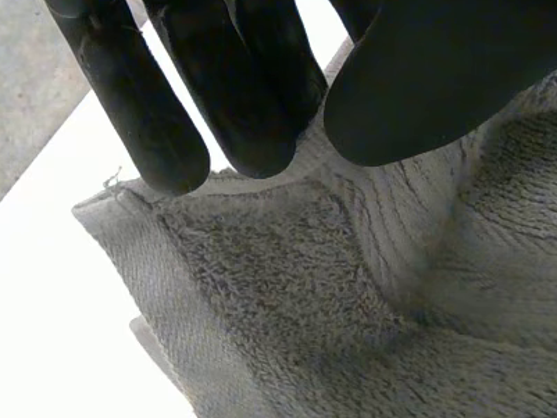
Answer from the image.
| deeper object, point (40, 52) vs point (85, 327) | Point (40, 52). |
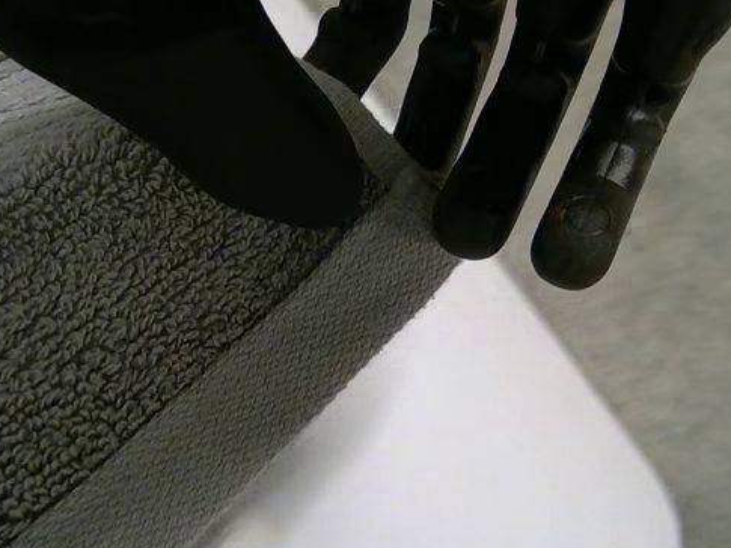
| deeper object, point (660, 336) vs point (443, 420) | Point (660, 336). |
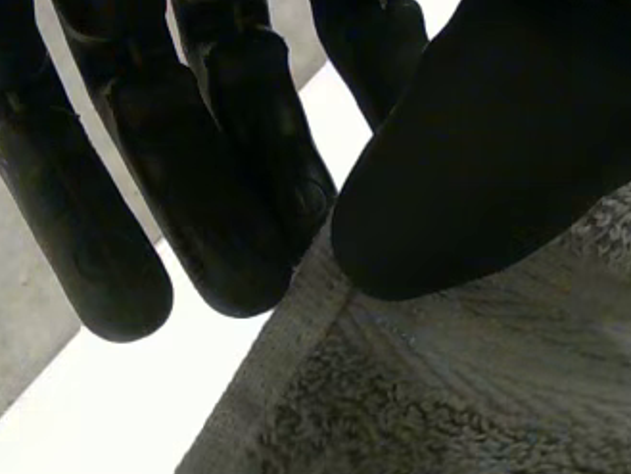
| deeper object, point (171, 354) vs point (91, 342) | Point (91, 342). |
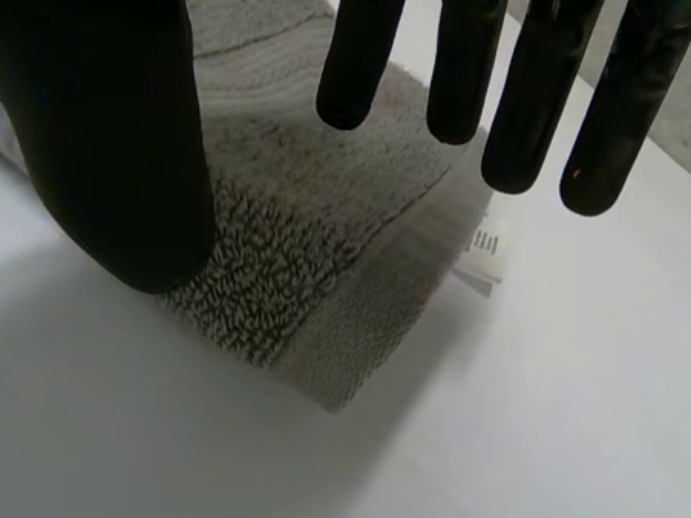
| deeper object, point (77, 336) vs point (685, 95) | Point (685, 95). |
